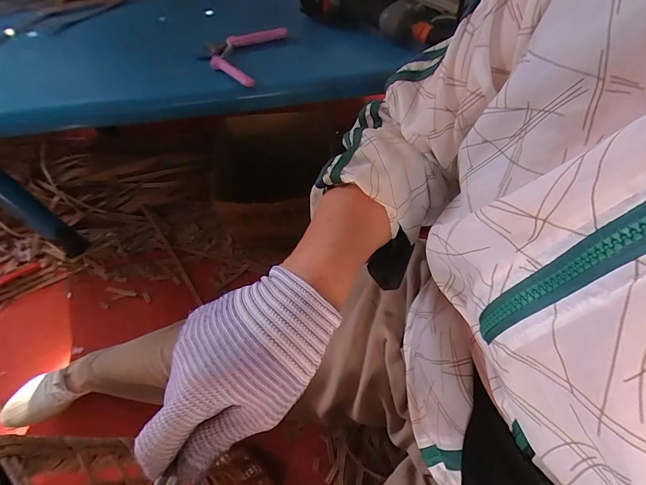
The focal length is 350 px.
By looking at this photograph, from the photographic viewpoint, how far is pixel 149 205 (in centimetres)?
99.8

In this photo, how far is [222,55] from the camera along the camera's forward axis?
543mm

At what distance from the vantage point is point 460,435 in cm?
29.1

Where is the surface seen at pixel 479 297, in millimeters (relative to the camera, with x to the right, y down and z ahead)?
(89, 31, 199)

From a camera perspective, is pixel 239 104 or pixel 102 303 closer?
pixel 239 104

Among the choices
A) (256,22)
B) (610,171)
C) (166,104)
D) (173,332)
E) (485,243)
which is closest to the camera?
(610,171)

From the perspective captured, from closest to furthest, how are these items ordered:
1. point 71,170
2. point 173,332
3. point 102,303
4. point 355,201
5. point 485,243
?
point 485,243 < point 355,201 < point 173,332 < point 102,303 < point 71,170

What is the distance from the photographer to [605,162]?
0.140 meters

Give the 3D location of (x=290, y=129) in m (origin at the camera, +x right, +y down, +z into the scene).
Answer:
(-0.088, -0.307, 0.949)

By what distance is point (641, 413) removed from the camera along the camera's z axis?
12.9 cm

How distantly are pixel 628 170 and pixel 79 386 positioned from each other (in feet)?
2.966

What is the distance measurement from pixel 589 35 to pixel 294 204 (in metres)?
0.605

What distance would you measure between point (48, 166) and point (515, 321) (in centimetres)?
128.6

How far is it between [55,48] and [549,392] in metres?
0.904

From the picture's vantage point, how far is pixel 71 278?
0.943 metres

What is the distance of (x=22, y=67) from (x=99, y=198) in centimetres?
40.6

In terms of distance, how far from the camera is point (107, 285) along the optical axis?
0.931 meters

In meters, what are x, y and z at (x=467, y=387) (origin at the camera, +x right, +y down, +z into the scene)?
(0.121, 0.121, 0.292)

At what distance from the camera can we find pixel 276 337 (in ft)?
0.660

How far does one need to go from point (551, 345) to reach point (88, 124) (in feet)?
2.164

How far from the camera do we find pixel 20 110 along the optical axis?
519 mm

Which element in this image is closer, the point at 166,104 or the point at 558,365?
the point at 558,365

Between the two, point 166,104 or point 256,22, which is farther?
point 256,22
